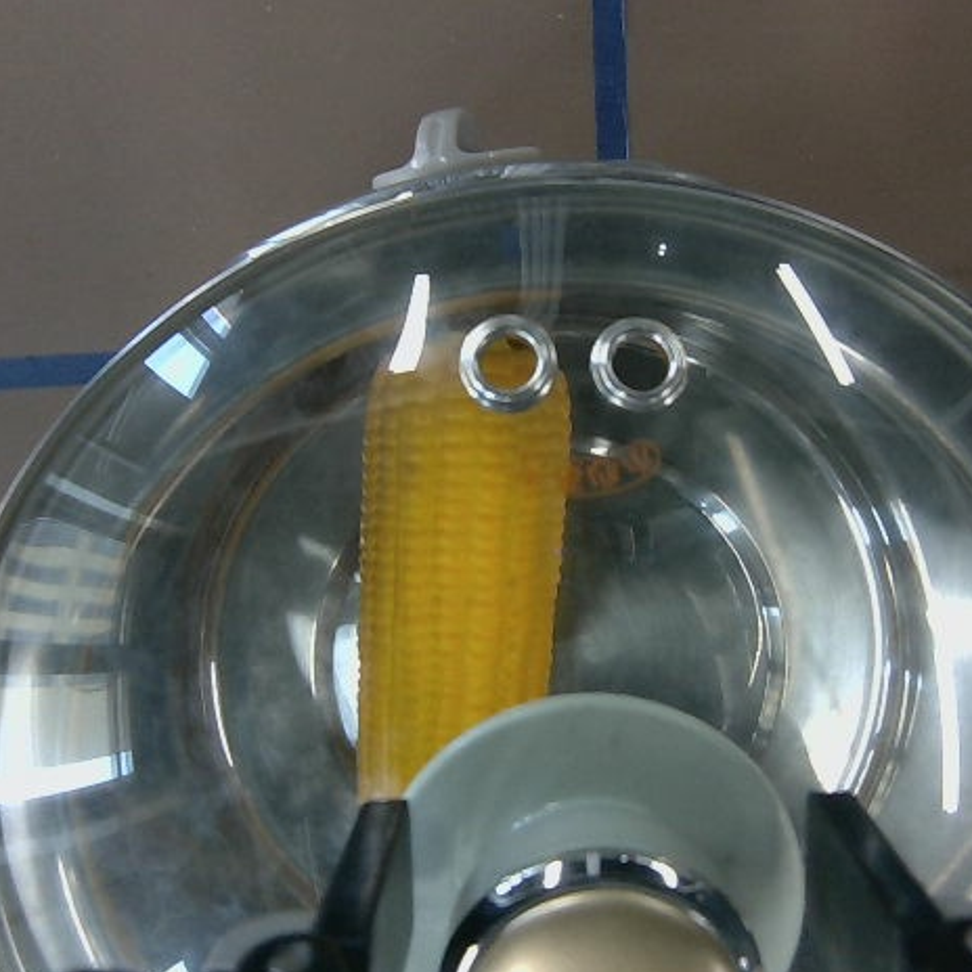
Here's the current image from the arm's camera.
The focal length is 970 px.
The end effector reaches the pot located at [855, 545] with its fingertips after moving 70 mm to the right, 34 mm up and 91 mm forward.
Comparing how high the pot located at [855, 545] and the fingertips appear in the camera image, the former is higher.
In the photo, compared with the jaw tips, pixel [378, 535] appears higher.
